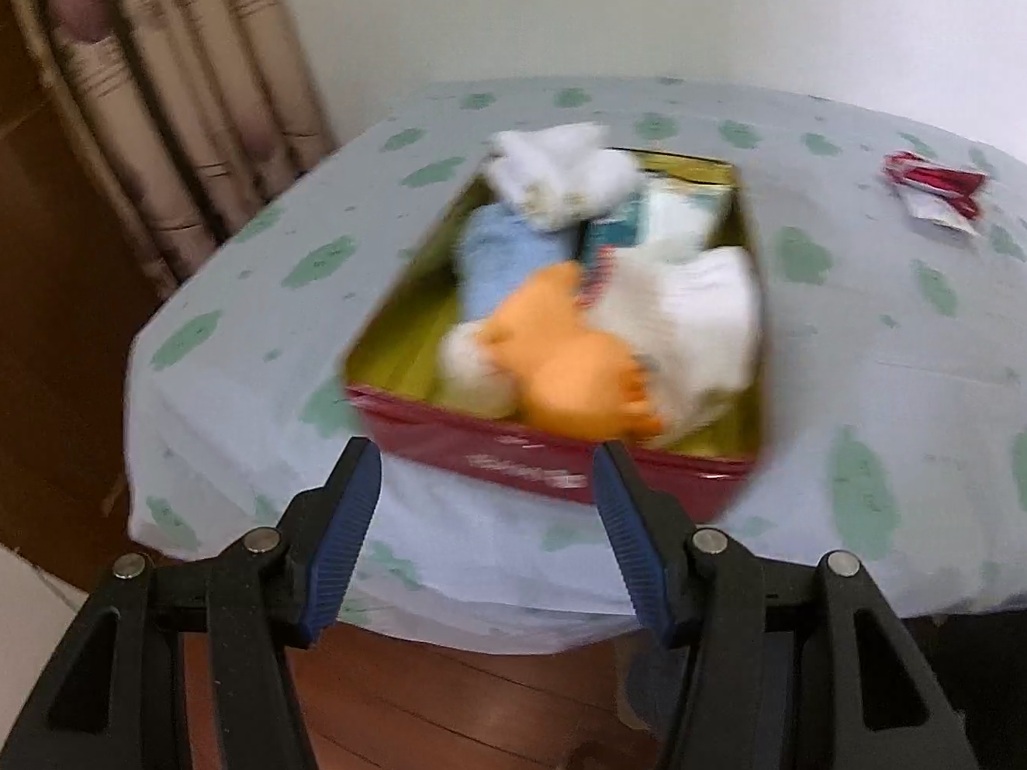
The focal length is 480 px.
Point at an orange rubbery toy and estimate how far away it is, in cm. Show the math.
Location: (581, 380)
Opposite edges: (522, 397), (619, 340)
Apparent span = sqrt((619 - 522)^2 + (397 - 340)^2) = 113 px
Physical span ≈ 4.5 cm
Depth = focal length * physical span / apparent span = 480 * 4.5 / 113 = 19.1 cm
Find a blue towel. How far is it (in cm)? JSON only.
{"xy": [499, 250], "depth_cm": 26.8}
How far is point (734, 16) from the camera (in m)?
0.445
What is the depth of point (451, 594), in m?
0.196
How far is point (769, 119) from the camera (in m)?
0.438
